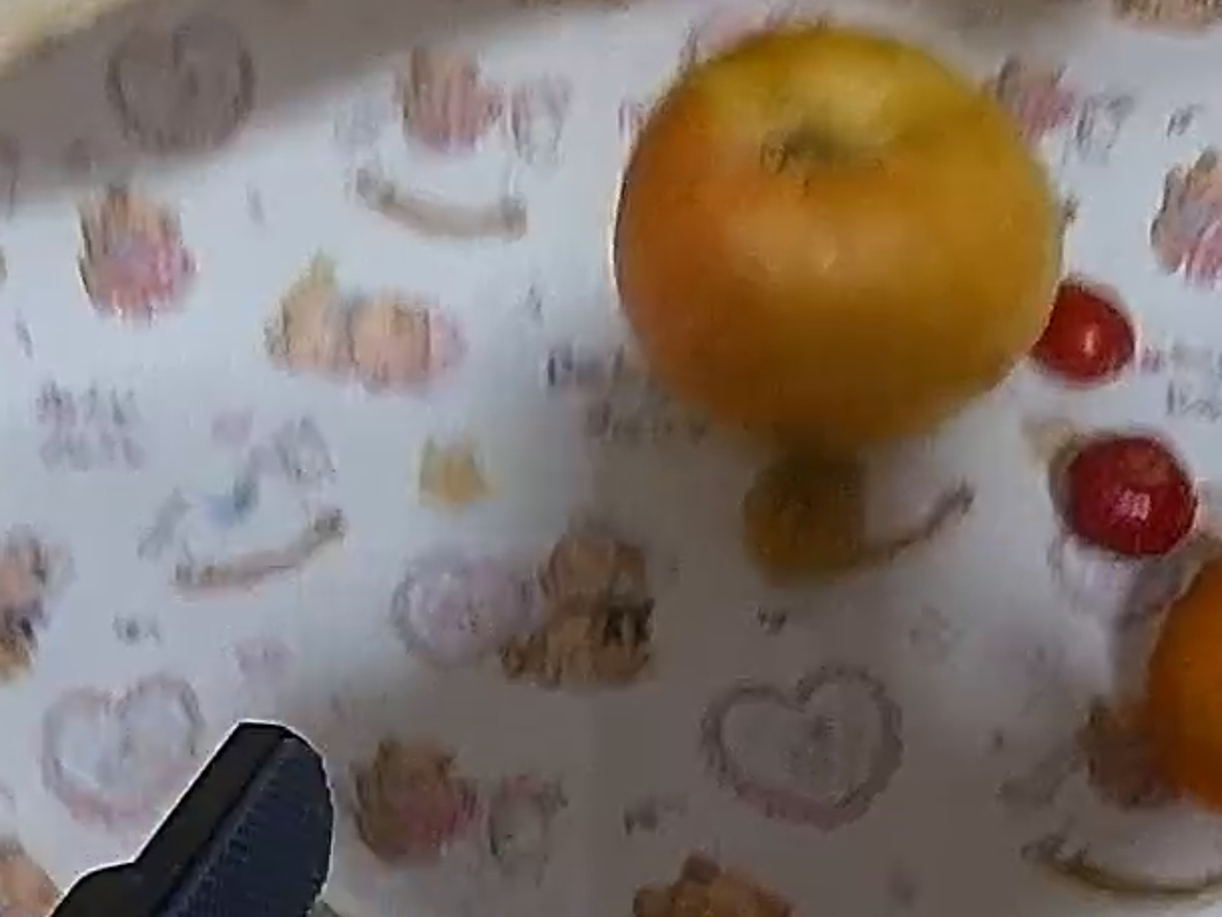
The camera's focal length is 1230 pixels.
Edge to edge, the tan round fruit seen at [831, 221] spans 8 centimetres.
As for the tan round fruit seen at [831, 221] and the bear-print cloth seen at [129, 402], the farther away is the bear-print cloth.
